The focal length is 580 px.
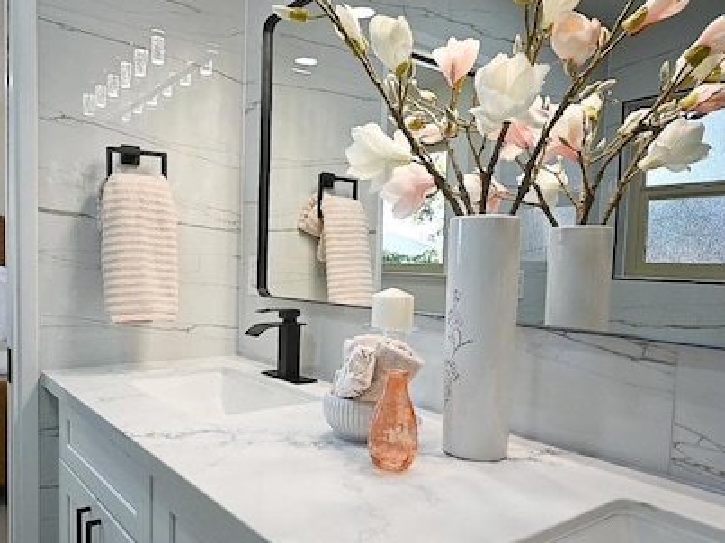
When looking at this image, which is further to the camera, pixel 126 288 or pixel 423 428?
pixel 126 288

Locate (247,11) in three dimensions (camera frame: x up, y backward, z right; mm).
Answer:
(806, -1822, -364)

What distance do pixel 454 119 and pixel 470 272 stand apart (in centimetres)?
24

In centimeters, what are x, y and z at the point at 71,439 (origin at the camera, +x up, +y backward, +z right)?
(-41, -131, -71)

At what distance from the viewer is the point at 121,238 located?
146cm

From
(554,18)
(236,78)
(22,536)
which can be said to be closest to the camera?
(554,18)

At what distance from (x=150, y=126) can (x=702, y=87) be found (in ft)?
4.32

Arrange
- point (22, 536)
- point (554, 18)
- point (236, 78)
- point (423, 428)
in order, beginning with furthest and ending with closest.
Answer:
point (236, 78)
point (22, 536)
point (423, 428)
point (554, 18)

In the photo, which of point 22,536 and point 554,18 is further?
point 22,536

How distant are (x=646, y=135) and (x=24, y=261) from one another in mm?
1386

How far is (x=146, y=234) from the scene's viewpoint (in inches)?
59.0

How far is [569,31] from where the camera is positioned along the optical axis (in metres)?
0.82

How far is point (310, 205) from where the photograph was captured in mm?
1630

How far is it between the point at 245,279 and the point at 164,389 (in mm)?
493

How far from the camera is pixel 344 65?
5.12 ft

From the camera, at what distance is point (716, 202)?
90 centimetres

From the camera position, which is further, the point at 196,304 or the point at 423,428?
the point at 196,304

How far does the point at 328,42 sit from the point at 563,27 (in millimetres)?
931

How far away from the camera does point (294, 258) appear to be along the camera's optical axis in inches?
65.6

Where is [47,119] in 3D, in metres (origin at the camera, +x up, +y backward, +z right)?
(0.40, -1.45, -0.82)

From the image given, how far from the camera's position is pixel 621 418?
951 mm

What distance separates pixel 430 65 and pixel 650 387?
760 millimetres

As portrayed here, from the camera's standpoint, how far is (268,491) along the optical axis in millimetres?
723
